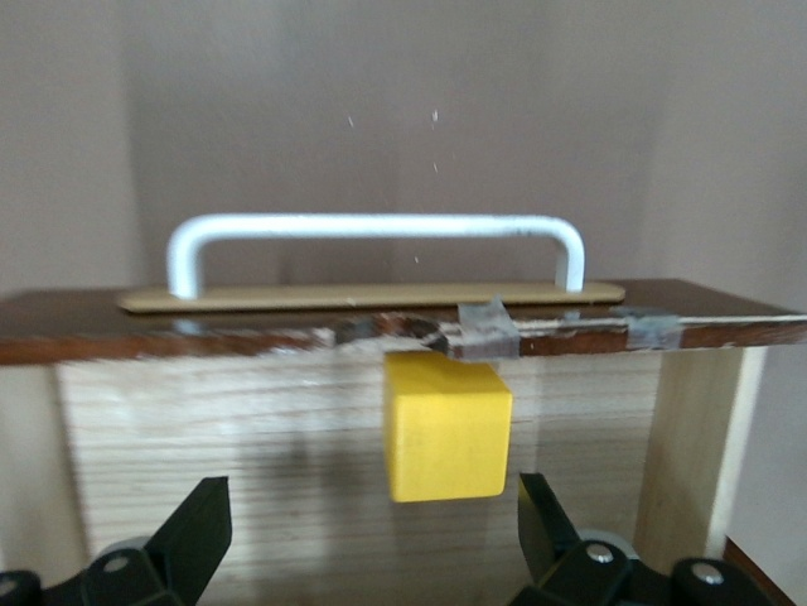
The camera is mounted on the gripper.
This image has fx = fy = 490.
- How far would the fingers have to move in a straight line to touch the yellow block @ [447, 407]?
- approx. 4.0 cm
